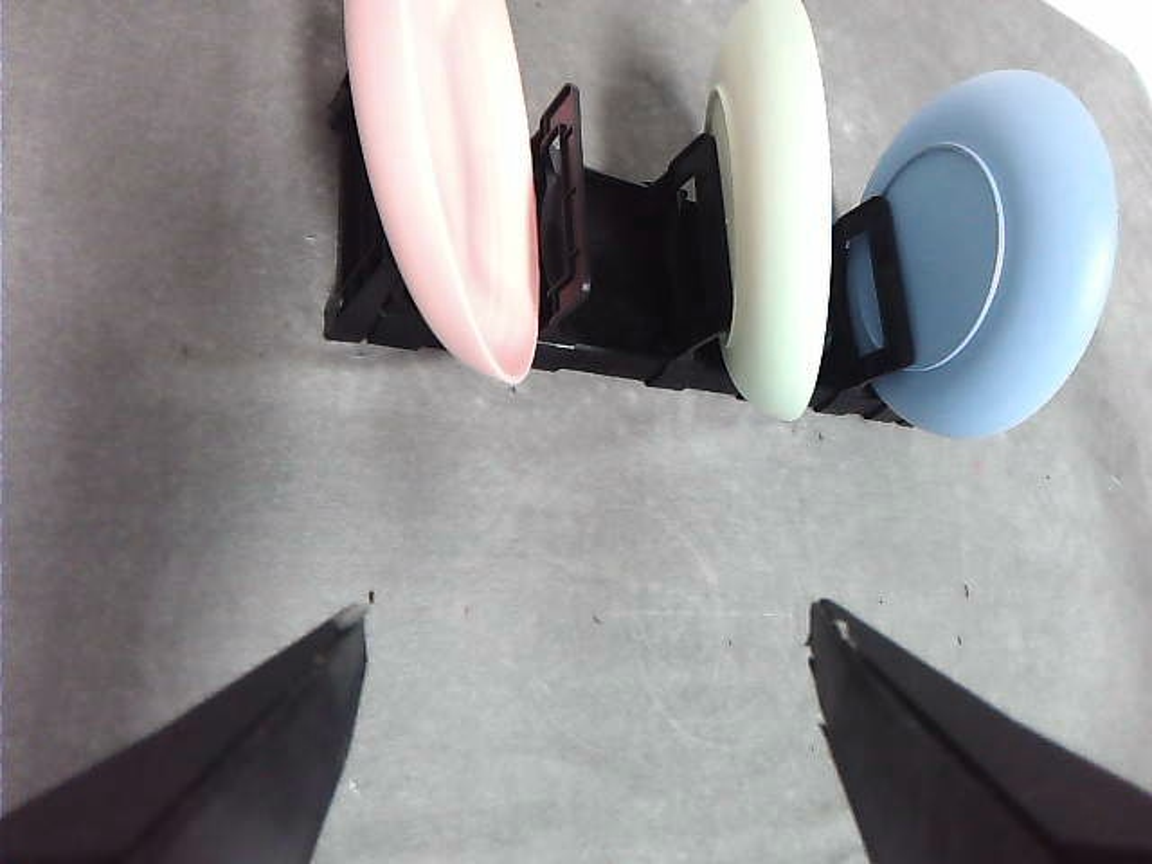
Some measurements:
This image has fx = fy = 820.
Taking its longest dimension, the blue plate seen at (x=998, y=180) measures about 18 centimeters.
